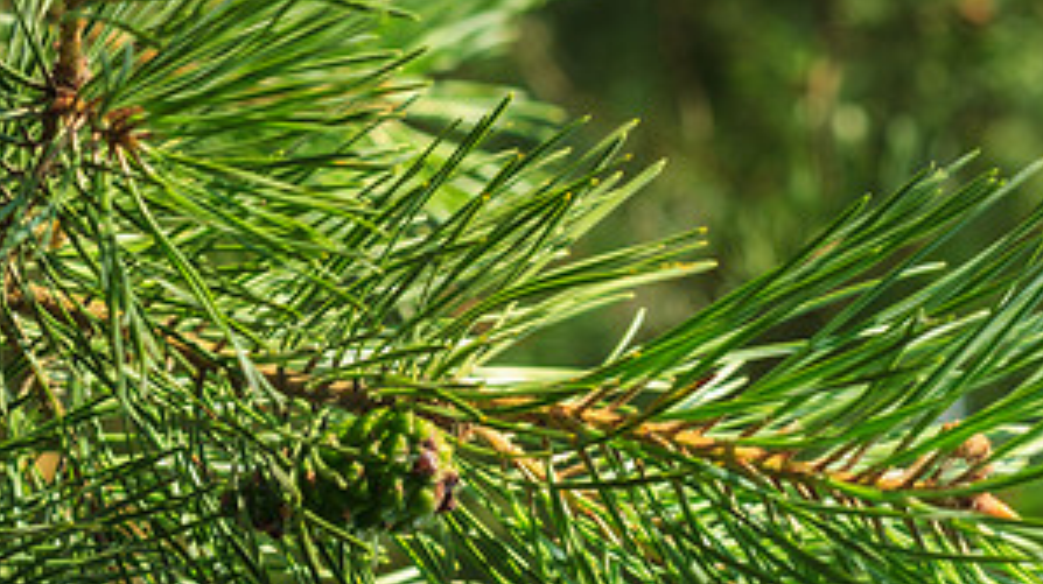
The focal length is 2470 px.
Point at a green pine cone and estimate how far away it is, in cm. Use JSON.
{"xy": [383, 473], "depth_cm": 46.6}
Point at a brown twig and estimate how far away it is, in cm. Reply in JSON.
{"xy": [316, 389], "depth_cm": 50.0}
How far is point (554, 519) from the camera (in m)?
0.494
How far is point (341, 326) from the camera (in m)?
0.497
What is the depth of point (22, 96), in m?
0.477
